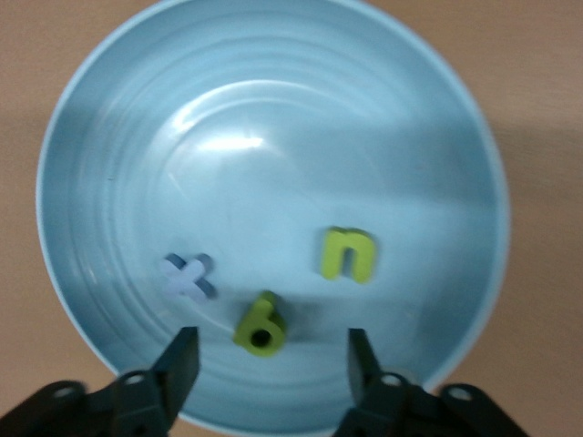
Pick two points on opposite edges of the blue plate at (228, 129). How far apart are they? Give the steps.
Actual span ≈ 19.7 cm
Edges: (38, 217), (507, 217)
Apparent span = 507 - 38 = 469 px
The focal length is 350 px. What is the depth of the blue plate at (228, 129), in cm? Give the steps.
Depth = focal length * actual span / apparent span = 350 * 19.7 / 469 = 14.7 cm
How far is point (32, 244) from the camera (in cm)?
19.0
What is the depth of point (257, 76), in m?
0.15
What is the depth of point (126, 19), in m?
0.16
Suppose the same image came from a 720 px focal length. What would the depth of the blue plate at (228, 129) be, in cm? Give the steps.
Depth = focal length * actual span / apparent span = 720 * 19.7 / 469 = 30.2 cm
